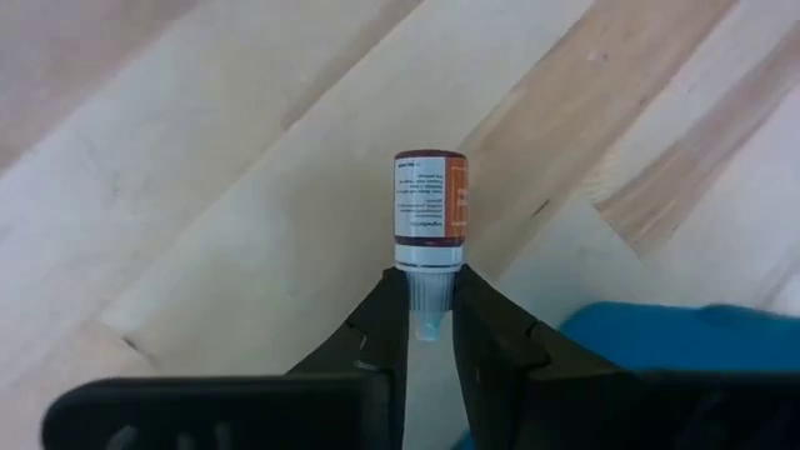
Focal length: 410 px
- the small bottle seen at (429,169) long side (cm): 4.7
- true width of the small bottle seen at (429,169) (cm): 1.6
- range to the small bottle seen at (429,169) (cm): 9.5
